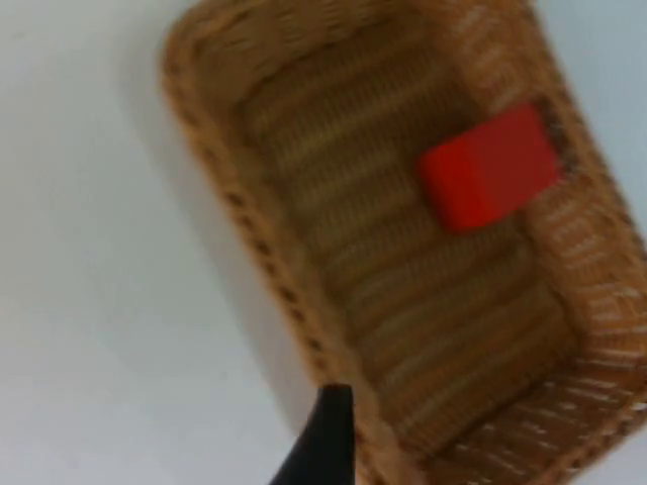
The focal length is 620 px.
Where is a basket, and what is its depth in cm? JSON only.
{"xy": [253, 232], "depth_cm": 30.1}
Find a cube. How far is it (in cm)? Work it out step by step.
Position in the image: (490, 167)
Opposite edges: (433, 201), (548, 139)
Apparent span = sqrt((548 - 433)^2 + (201 - 139)^2) = 131 px
Real span ≈ 7.1 cm
Distance from the camera = focal length * real span / apparent span = 620 * 7.1 / 131 = 33.6 cm
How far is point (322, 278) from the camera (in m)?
0.348
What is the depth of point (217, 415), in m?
0.340
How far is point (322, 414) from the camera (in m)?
0.134
